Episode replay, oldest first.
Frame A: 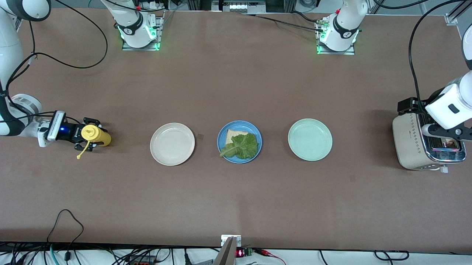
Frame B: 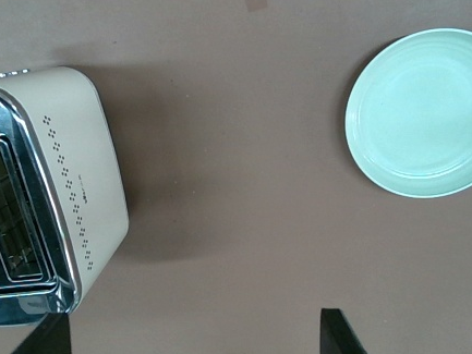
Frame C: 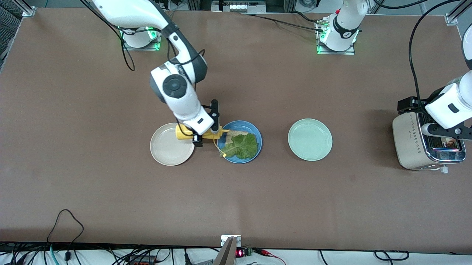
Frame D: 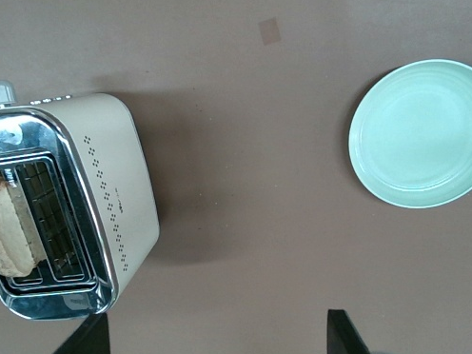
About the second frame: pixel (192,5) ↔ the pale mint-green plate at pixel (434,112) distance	31.4 cm
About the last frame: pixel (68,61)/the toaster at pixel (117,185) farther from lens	pixel (68,61)
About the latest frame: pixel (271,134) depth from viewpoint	52.5 cm
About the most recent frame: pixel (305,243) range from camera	57.2 cm
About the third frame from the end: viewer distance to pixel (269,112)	52.3 cm
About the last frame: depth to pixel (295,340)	63.3 cm
